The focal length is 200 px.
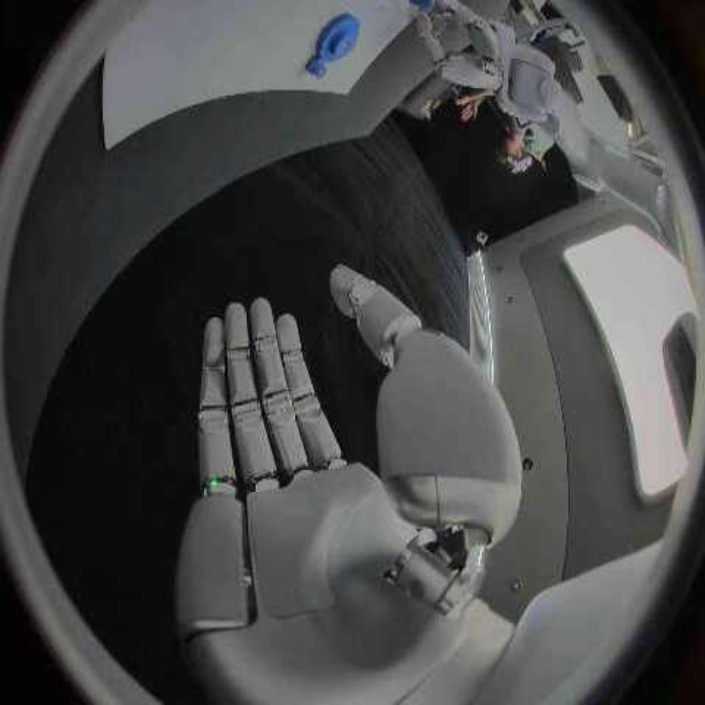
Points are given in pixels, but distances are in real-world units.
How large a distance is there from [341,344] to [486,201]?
2.815 m

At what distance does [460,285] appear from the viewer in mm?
2127

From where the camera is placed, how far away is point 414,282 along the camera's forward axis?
50.23 inches

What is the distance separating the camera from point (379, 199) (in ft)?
3.618

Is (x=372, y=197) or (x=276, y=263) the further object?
(x=372, y=197)

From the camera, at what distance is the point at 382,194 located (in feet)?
3.716

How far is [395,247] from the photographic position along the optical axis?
1.155 metres

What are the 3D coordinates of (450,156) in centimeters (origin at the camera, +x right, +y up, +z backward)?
(124.6, 188.7, -175.6)

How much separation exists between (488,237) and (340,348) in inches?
122.27

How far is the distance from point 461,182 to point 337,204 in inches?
88.40

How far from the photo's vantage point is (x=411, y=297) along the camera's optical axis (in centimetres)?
121.7

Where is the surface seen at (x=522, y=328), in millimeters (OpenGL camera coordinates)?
(1929, 206, -1672)

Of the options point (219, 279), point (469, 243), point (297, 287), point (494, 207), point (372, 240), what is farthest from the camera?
point (469, 243)

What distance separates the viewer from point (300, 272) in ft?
2.214

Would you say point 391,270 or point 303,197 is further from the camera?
point 391,270

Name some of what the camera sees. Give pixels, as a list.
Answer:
- round blue disc [332,41]

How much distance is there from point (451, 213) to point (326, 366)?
2790 mm

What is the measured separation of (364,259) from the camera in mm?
932
